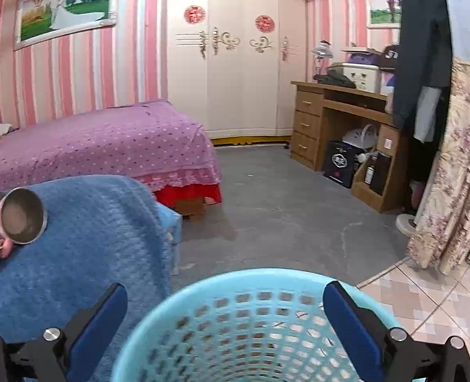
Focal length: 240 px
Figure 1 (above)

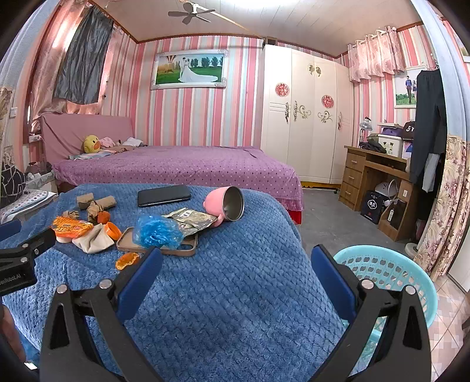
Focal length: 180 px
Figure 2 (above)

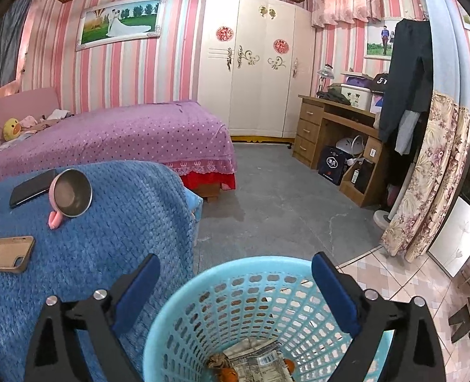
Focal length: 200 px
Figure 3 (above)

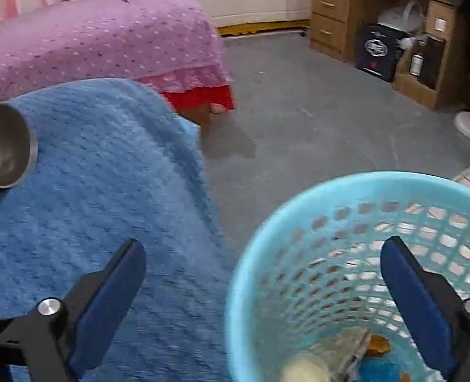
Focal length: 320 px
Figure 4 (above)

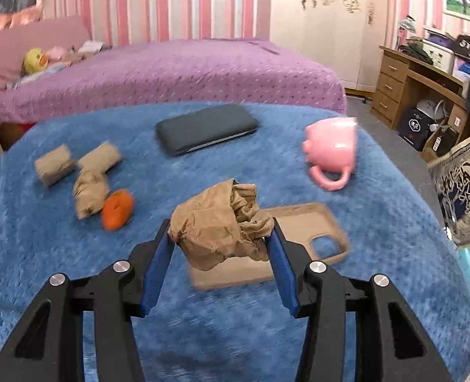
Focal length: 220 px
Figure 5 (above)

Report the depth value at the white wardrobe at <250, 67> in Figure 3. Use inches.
Close to 81.3 inches.
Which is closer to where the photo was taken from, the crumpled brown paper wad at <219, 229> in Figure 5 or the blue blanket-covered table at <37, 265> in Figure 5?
The closer one is the crumpled brown paper wad.
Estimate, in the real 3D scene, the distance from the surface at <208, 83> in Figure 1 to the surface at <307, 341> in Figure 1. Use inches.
It's about 93.2 inches.
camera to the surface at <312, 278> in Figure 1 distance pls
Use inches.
Somewhere near 8.9 inches.
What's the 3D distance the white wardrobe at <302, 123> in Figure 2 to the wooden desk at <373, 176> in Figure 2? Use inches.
Around 48.6 inches, point to point.
